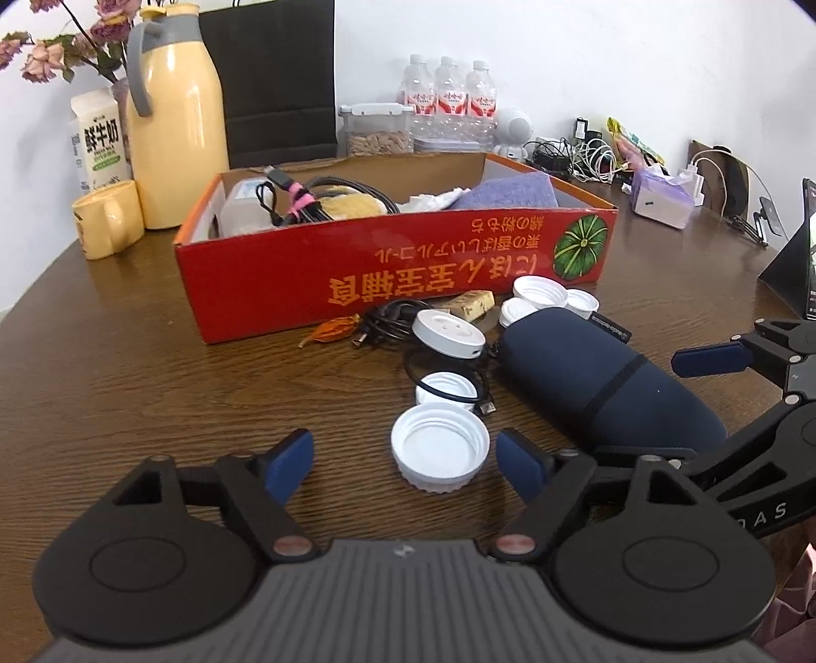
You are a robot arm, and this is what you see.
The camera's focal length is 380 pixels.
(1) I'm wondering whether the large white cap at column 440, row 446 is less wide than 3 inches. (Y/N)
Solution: Y
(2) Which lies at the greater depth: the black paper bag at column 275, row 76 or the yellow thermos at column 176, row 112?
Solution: It's the black paper bag.
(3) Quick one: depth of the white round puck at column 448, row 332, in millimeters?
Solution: Maybe 202 millimeters.
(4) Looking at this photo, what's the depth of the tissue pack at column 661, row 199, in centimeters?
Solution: Its depth is about 49.2 centimeters.
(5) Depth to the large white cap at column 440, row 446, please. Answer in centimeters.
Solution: That's 15.9 centimeters.
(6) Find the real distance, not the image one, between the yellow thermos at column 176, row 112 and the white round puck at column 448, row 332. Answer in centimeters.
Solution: Straight line: 43.0 centimeters.
